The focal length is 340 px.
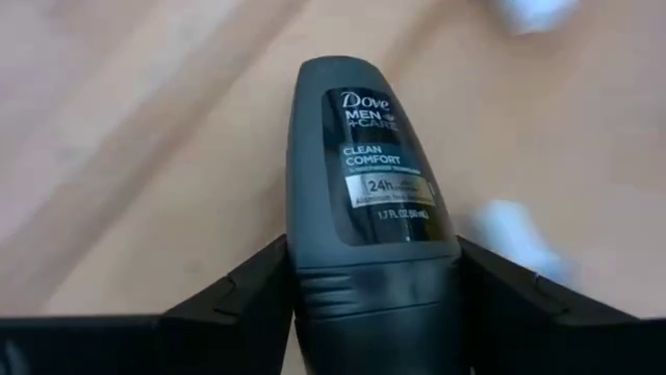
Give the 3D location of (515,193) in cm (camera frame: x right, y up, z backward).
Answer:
(6.8, -0.1, -12.9)

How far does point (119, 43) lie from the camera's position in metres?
0.130

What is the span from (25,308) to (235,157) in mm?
85

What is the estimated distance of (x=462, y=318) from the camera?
84mm

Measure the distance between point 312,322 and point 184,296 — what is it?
0.062 meters

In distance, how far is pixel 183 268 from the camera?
0.118 meters

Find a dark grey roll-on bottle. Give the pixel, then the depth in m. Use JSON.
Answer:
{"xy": [370, 198], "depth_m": 0.081}

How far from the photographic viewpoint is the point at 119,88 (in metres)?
0.127

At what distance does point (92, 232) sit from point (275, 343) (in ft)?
0.271

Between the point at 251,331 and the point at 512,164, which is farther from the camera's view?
the point at 512,164

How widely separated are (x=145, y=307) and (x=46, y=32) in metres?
0.111

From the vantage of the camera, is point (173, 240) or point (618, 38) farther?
point (618, 38)

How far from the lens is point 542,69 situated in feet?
0.454

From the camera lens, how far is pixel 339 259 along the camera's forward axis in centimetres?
7.7

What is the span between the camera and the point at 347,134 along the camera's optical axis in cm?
8.8

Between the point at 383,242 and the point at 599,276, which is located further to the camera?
the point at 599,276

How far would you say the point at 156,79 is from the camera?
12.8cm

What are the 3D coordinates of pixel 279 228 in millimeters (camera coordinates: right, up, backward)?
(-20, -13, -122)
